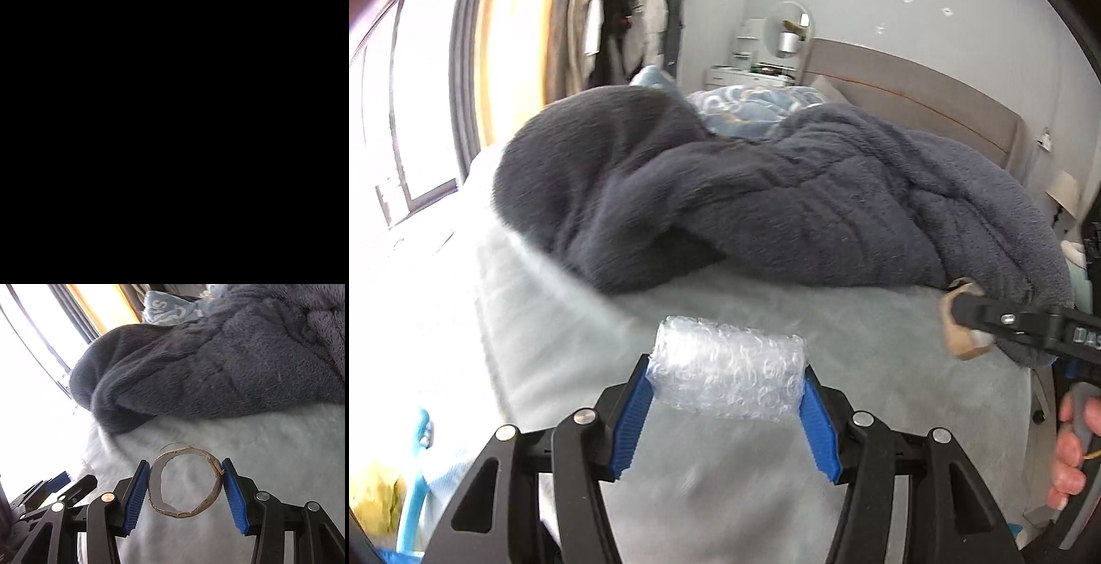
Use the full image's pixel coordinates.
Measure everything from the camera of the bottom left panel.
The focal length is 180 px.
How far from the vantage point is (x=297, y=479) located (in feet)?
0.490

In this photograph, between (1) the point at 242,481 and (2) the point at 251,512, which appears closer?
(2) the point at 251,512

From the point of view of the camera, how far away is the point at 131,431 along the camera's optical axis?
1.173 ft

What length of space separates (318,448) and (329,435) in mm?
25

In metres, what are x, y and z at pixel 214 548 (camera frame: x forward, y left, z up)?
(0.144, -0.040, -0.127)

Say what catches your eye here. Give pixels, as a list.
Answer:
- bright window (33, 300)
- brown cardboard tape ring (185, 483)

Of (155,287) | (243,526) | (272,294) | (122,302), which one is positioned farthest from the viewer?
(122,302)

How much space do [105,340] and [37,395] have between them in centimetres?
194.2

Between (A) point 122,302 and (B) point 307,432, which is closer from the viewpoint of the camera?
(B) point 307,432

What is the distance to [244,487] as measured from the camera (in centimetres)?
8.3

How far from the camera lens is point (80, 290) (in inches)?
47.93

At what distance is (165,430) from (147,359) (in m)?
0.127

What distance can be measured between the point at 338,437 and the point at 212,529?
0.184 m

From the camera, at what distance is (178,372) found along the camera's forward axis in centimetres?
26.1

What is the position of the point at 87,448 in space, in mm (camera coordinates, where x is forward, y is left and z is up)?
(400, 208, -62)

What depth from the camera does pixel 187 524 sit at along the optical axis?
0.583 ft

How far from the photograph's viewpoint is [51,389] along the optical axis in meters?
1.859

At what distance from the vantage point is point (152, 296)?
529 millimetres
